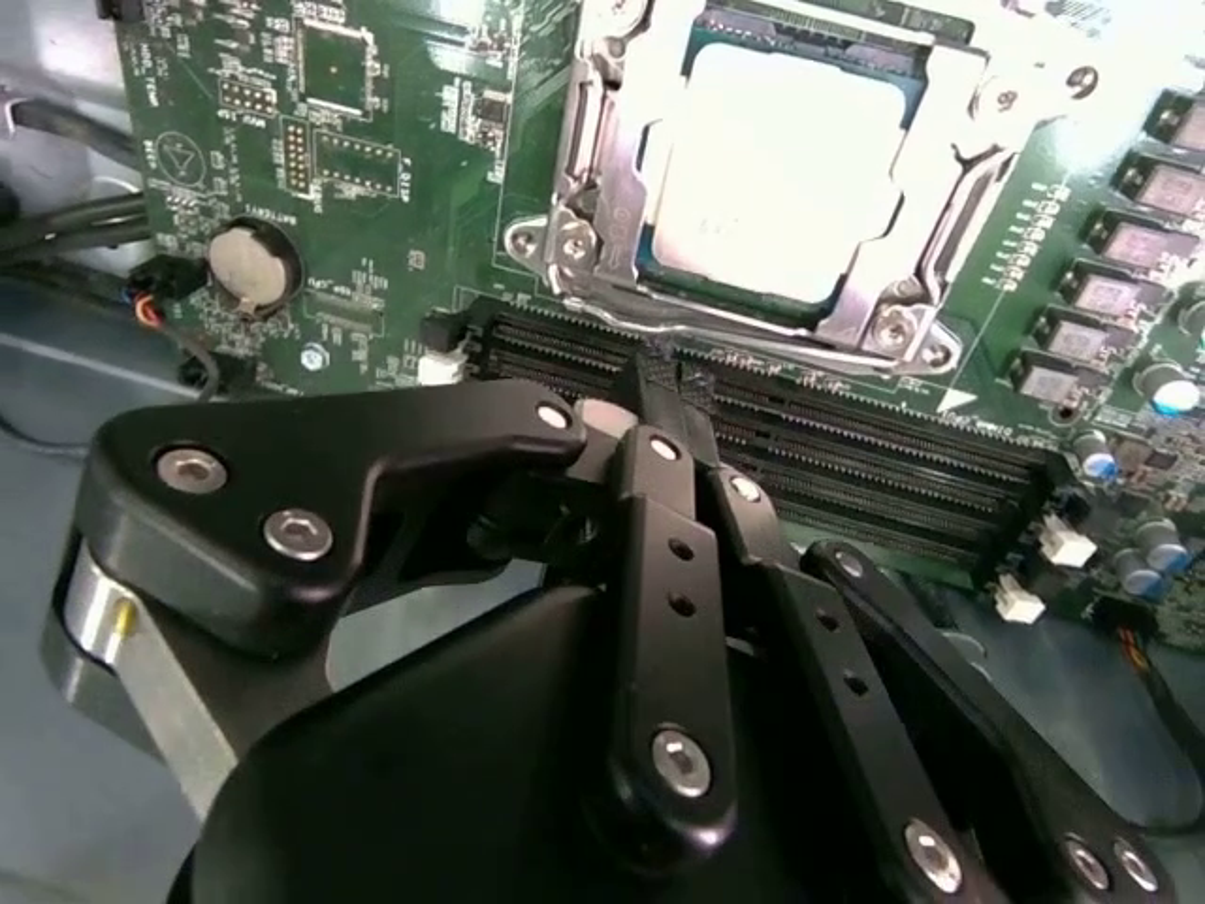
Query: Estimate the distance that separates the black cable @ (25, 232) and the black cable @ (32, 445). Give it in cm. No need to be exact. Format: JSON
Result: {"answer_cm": 7}
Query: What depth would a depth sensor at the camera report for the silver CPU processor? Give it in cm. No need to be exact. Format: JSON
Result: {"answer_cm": 14}
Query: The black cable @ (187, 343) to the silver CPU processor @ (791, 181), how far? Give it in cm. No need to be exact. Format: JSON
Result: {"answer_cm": 15}
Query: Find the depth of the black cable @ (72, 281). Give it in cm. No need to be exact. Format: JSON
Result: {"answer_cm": 22}
